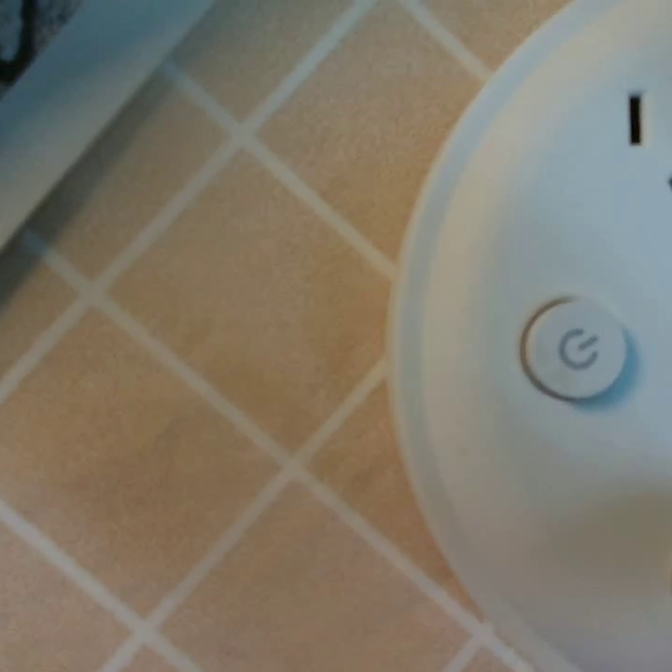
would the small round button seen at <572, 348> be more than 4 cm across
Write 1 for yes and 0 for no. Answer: 0
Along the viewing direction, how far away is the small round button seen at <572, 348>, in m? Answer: 0.128 m, roughly.
